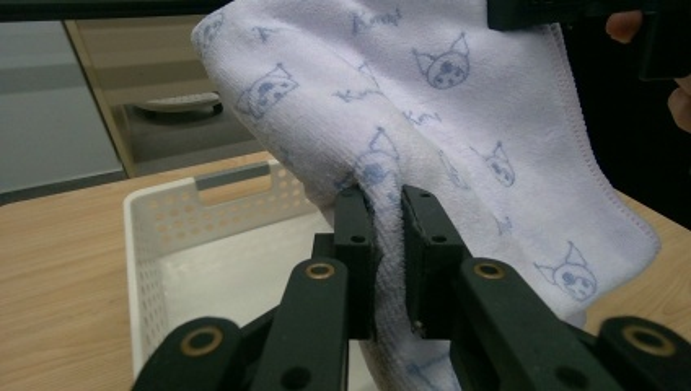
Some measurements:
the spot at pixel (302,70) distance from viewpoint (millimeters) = 130
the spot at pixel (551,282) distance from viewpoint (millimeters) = 151
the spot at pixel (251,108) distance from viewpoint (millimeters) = 131
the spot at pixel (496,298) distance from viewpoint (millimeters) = 62
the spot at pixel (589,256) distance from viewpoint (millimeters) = 166
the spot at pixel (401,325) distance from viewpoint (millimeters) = 92
